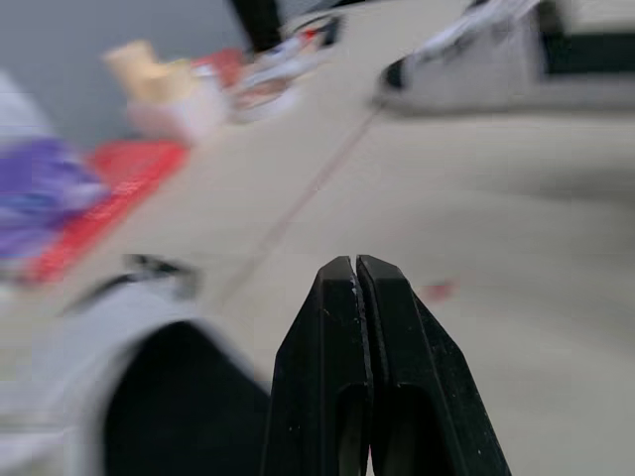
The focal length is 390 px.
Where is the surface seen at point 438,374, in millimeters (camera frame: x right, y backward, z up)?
(19, -61, -21)

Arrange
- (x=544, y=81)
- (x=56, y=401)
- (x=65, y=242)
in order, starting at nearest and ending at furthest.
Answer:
1. (x=56, y=401)
2. (x=544, y=81)
3. (x=65, y=242)

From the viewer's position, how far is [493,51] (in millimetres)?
302

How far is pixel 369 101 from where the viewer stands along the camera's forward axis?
0.418 metres

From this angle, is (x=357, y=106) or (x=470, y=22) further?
(x=357, y=106)

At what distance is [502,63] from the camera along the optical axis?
304mm

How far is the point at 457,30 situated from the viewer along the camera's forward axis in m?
0.319

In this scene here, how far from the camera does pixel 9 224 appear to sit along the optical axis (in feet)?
1.205

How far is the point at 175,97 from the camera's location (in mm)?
468

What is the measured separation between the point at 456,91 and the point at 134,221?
330 millimetres

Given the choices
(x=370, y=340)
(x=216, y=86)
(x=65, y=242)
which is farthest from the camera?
(x=216, y=86)

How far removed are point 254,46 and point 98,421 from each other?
2.046 feet

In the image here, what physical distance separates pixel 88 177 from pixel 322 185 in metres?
0.259

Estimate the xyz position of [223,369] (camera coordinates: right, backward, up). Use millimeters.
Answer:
(-46, -188, -64)

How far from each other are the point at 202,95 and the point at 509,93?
13.78 inches

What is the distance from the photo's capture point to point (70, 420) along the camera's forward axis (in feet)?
0.516

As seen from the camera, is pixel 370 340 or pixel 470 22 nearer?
pixel 370 340

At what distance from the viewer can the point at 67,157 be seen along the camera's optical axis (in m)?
0.389

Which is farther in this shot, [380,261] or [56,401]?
[56,401]

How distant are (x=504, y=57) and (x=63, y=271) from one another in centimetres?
42.6

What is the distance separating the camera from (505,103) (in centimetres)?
32.3

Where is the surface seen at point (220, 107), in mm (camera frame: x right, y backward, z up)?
(-128, -504, 170)

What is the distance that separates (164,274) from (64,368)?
2.57 inches
